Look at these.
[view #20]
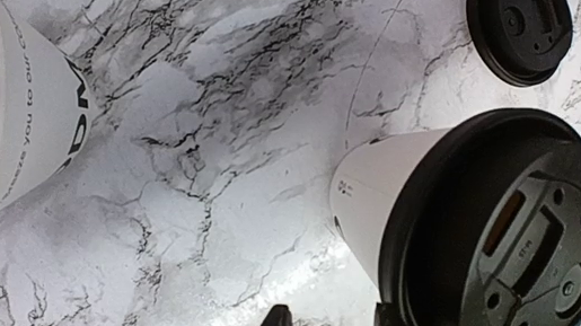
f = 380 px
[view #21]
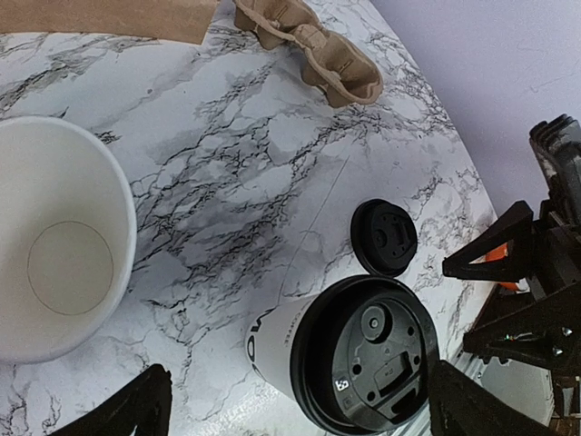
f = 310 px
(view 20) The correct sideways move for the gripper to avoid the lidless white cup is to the right.
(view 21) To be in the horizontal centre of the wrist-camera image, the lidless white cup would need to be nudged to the right.
